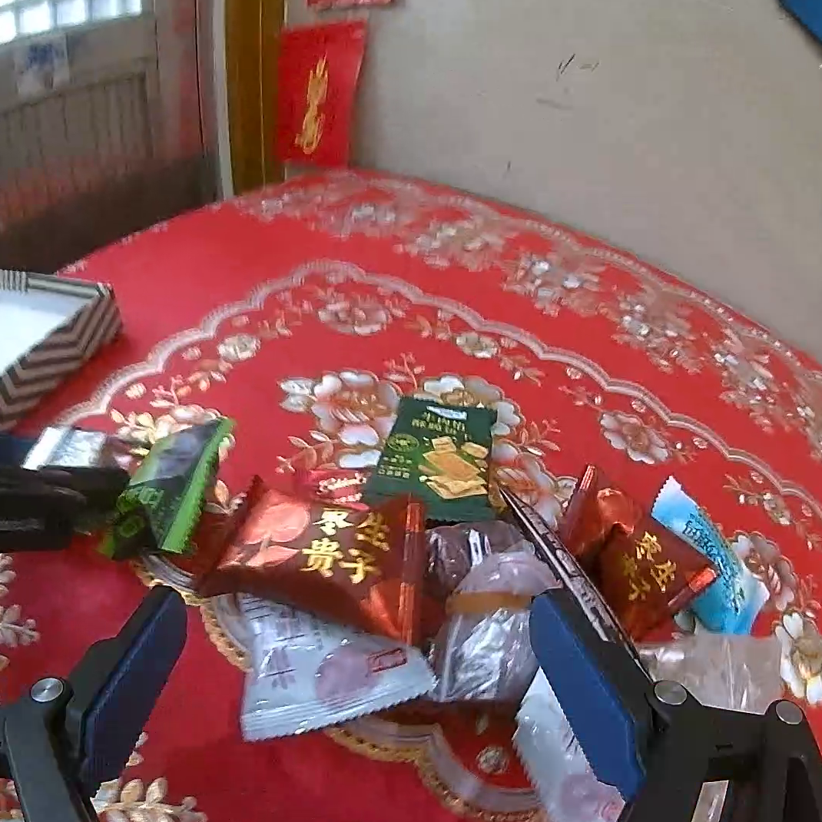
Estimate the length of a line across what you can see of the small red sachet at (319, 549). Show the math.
Actual size ≈ 6.4 cm
Edge pixels: (236, 530), (422, 574)
Apparent size = √((422 − 236)² + (574 − 530)²) = 191 px
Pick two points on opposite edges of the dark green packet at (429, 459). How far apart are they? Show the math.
Actual size ≈ 4.7 cm
Edge pixels: (382, 452), (489, 468)
Apparent size = √((489 − 382)² + (468 − 452)²) = 108 px
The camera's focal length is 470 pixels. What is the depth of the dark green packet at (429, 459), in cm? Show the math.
Distance = focal length × actual size / apparent size = 470 × 4.7 / 108 = 20.5 cm
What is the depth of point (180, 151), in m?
0.597
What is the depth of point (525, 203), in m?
0.521
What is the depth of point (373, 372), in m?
0.274
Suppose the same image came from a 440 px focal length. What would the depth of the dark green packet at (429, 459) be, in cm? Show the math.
Distance = focal length × actual size / apparent size = 440 × 4.7 / 108 = 19.1 cm
